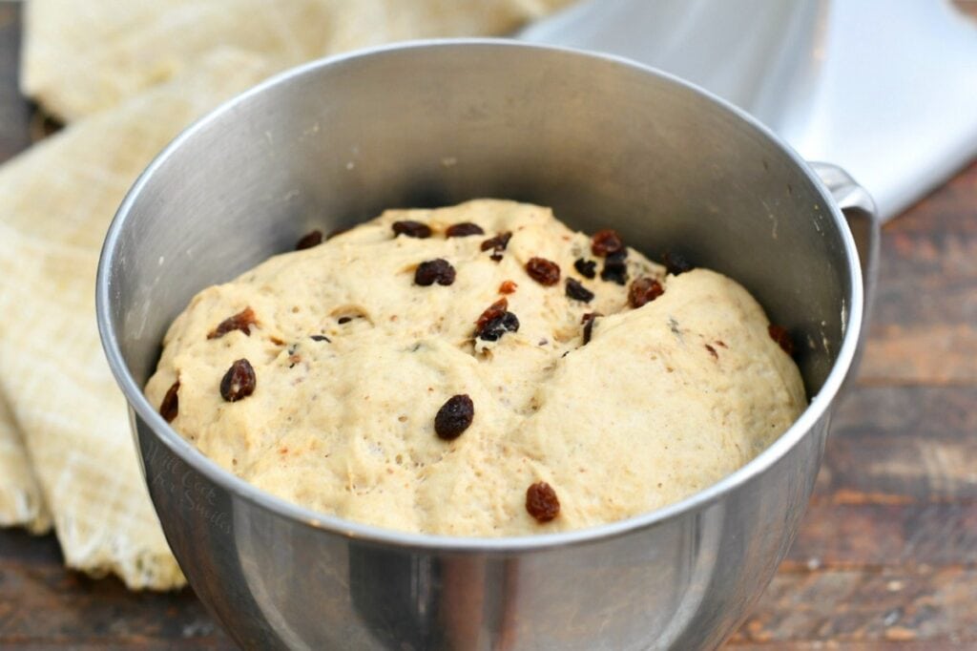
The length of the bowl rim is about 20.1 centimetres.
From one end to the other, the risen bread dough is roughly 19.8 centimetres.
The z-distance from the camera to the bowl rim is 43.0 centimetres.
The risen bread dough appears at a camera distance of 53.1 centimetres.
